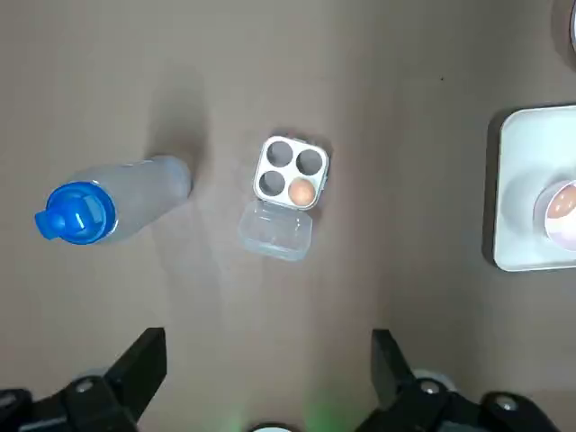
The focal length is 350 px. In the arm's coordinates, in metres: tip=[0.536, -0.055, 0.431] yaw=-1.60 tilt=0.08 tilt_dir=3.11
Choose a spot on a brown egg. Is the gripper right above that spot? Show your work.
Brown egg: pixel (301, 191)
Going straight down, the gripper lands at: (288, 200)
Gap right in the image ≈ 0.020 m
Gap up in the image ≈ 0.016 m
Image right, in the arm's axes = (cos(yaw), sin(yaw)) = (cos(-1.60), sin(-1.60)) = (-0.029, -1.000)
Image up, in the arm's axes = (-sin(yaw), cos(yaw)) = (1.000, -0.029)
Move = gap right × image right + gap up × image up = 0.020 × (-0.029, -1.000) + 0.016 × (1.000, -0.029) = (0.015, -0.020) m
Target = tip + move = (0.536, -0.055) + (0.015, -0.020) = (0.551, -0.075) m
Length of the move = √(0.015² + (-0.020)²) = 0.025 m
Lined up (within 0.02 m)? 0.025 ≥ 0.02, so no
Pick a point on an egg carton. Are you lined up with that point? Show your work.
Egg carton: pixel (289, 159)
Going straight down, the gripper lands at: (288, 200)
Gap right in the image ≈ 0.002 m
Gap up in the image ≈ 0.062 m
Image right, in the arm's axes = (cos(yaw), sin(yaw)) = (cos(-1.60), sin(-1.60)) = (-0.029, -1.000)
Image up, in the arm's axes = (-sin(yaw), cos(yaw)) = (1.000, -0.029)
Move = gap right × image right + gap up × image up = 0.002 × (-0.029, -1.000) + 0.062 × (1.000, -0.029) = (0.062, -0.004) m
Target = tip + move = (0.536, -0.055) + (0.062, -0.004) = (0.598, -0.059) m
Length of the move = √(0.062² + (-0.004)²) = 0.062 m
Lined up (within 0.02 m)? 0.062 ≥ 0.02, so no
